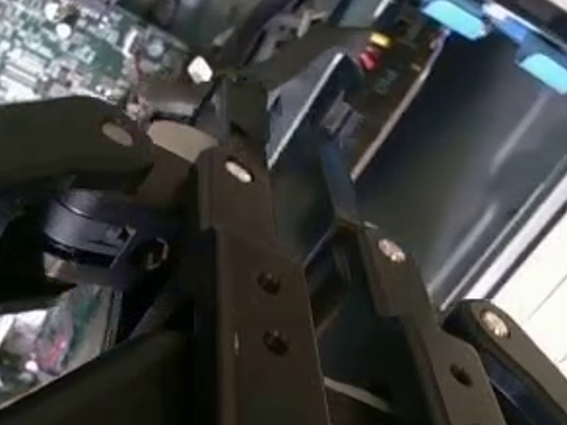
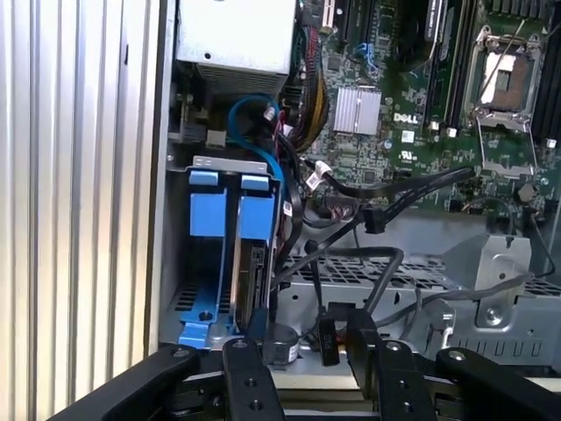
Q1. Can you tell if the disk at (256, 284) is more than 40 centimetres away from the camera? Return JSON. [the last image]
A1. {"estimate": false}

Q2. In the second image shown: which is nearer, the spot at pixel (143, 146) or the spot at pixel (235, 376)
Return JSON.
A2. {"estimate": "spot at pixel (235, 376)"}

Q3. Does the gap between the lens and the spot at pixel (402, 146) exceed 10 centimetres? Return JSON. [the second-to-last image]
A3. {"estimate": true}

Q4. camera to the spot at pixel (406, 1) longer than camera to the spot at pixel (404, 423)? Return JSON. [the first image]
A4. {"estimate": true}

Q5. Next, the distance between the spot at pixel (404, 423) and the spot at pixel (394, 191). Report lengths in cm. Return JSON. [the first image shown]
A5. {"estimate_cm": 21.4}

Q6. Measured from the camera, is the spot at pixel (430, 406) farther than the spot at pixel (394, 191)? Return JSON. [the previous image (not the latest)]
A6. {"estimate": false}

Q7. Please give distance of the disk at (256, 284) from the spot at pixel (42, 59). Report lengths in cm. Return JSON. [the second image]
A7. {"estimate_cm": 30.0}

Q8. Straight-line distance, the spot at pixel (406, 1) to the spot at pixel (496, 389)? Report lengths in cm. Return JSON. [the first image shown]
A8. {"estimate_cm": 12.3}

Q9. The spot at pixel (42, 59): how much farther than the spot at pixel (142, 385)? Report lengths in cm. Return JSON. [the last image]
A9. {"estimate_cm": 23.5}

